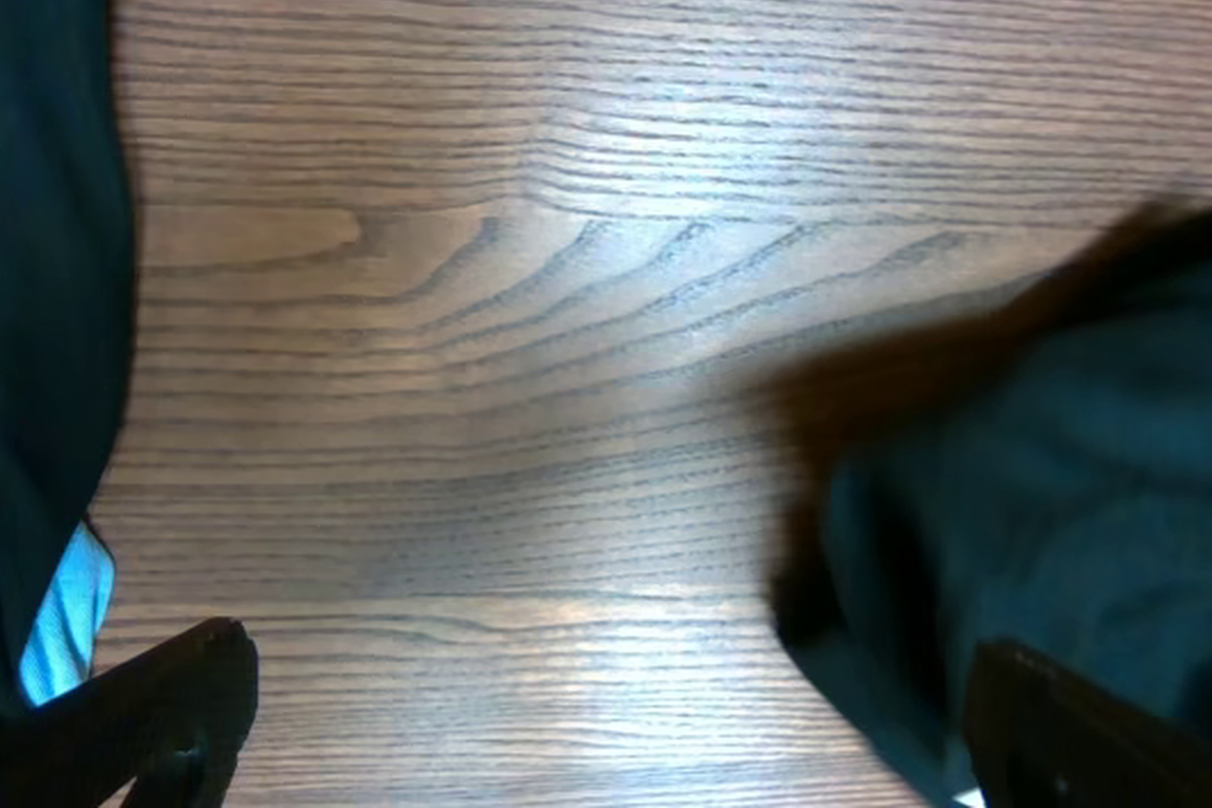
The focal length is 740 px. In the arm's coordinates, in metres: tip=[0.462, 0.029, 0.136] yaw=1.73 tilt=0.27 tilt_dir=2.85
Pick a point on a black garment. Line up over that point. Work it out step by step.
Black garment: pixel (5, 195)
Where the gripper would land: (555, 413)
Error right in the image ≈ -0.141 m
Error up in the image ≈ 0.064 m
Image right, in the arm's axes = (cos(yaw), sin(yaw)) = (cos(1.73), sin(1.73)) = (-0.159, 0.987)
Image up, in the arm's axes = (-sin(yaw), cos(yaw)) = (-0.987, -0.159)
Move = error right × image right + error up × image up = -0.141 × (-0.159, 0.987) + 0.064 × (-0.987, -0.159) = (-0.041, -0.149) m
Target = tip + move = (0.462, 0.029) + (-0.041, -0.149) = (0.421, -0.120) m
Distance to move = √((-0.041)² + (-0.149)²) = 0.155 m
Lined up already (within 0.02 m)? 0.155 ≥ 0.02, so no
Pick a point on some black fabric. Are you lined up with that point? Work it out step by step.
Black fabric: pixel (1176, 405)
Where the gripper would land: (555, 413)
Error right in the image ≈ 0.196 m
Error up in the image ≈ 0.004 m
Image right, in the arm's axes = (cos(yaw), sin(yaw)) = (cos(1.73), sin(1.73)) = (-0.159, 0.987)
Image up, in the arm's axes = (-sin(yaw), cos(yaw)) = (-0.987, -0.159)
Move = error right × image right + error up × image up = 0.196 × (-0.159, 0.987) + 0.004 × (-0.987, -0.159) = (-0.035, 0.193) m
Target = tip + move = (0.462, 0.029) + (-0.035, 0.193) = (0.427, 0.222) m
Distance to move = √((-0.035)² + 0.193²) = 0.196 m
Lined up (within 0.02 m)? 0.196 ≥ 0.02, so no
